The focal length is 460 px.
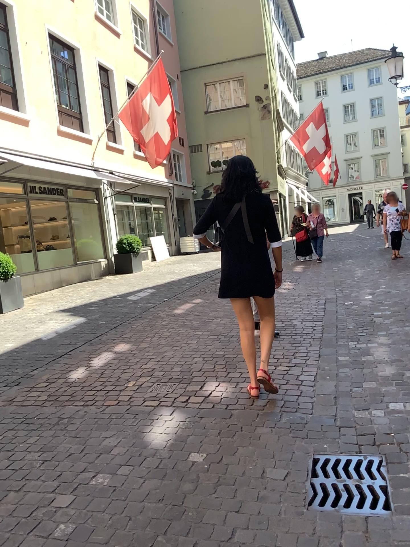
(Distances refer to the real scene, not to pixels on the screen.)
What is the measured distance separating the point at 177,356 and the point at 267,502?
246 cm

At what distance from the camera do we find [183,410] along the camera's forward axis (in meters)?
3.18

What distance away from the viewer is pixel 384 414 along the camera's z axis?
9.39ft

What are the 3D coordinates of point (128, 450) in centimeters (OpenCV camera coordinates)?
(-45, 104, 266)

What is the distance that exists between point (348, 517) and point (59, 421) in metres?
2.03

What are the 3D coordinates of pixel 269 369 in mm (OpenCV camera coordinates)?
(540, 834, 3895)

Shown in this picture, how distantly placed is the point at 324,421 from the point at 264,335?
72 cm

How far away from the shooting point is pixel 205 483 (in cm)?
229

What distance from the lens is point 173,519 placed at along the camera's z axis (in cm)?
202

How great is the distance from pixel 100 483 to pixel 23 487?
1.33 feet

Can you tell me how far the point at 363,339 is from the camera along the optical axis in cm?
443

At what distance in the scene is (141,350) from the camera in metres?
4.86

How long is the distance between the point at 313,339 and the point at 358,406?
1641 mm

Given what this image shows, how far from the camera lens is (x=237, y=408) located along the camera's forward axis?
10.4 feet

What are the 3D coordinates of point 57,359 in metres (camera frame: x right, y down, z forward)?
(-1.58, 0.93, 4.88)

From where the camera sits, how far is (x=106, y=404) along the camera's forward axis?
343 centimetres

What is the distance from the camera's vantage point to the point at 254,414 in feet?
9.98
